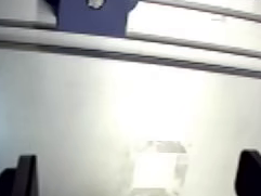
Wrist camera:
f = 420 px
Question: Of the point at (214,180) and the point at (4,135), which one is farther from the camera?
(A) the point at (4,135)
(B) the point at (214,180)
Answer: B

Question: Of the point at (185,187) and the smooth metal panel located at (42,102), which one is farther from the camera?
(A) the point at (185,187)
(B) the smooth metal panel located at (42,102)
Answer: A

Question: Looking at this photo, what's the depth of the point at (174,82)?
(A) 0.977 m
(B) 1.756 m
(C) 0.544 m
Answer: C

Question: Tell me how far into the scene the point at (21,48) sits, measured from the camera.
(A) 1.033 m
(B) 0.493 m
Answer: B

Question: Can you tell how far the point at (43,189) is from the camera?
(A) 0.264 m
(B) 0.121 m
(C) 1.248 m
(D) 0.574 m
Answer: D

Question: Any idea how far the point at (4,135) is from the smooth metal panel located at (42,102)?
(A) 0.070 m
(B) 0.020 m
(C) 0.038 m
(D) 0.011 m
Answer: A

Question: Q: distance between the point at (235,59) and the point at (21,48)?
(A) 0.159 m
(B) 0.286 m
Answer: B

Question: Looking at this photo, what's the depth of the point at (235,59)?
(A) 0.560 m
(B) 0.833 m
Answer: A

